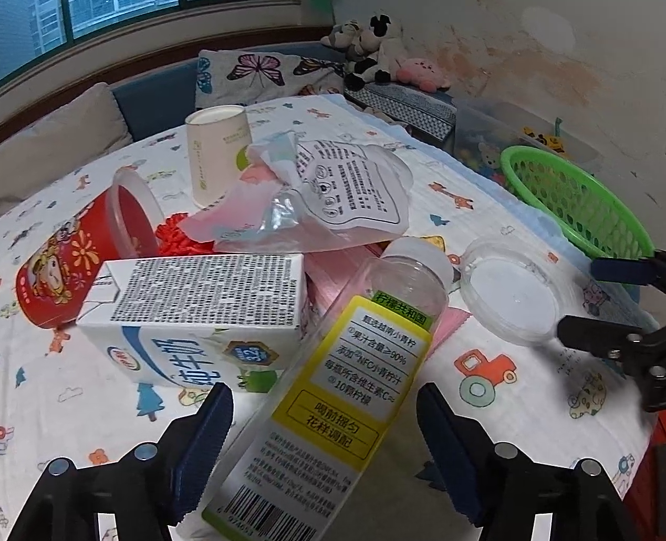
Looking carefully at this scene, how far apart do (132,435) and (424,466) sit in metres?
0.15

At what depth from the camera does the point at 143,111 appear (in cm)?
92.9

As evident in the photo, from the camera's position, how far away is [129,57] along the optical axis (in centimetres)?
114.9

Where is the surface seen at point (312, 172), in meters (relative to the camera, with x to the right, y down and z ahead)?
(-0.011, -0.053, 0.170)

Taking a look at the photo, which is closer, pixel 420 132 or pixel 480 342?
pixel 480 342

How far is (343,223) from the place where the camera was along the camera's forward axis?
0.496ft

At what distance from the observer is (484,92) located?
3.248 feet

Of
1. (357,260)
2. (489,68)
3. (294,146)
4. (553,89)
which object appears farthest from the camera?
(489,68)

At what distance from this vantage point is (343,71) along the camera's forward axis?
1.20 metres

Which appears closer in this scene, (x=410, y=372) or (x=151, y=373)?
(x=410, y=372)

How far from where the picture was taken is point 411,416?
151mm

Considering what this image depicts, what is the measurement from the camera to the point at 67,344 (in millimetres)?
172

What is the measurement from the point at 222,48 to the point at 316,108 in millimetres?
1136

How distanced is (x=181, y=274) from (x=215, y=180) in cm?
15.3

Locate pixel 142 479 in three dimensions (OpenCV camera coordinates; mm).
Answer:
(-46, 49, 56)

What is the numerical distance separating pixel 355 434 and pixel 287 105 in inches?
21.60

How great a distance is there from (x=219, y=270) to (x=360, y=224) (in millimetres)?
68

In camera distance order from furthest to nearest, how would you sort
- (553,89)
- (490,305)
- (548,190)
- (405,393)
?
(553,89), (548,190), (490,305), (405,393)

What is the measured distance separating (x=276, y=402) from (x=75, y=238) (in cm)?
15.7

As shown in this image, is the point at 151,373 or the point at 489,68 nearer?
the point at 151,373

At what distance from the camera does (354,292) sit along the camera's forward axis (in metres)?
0.13

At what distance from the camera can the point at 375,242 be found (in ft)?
0.51

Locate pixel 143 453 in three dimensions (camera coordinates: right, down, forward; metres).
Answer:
(-0.051, 0.047, 0.065)
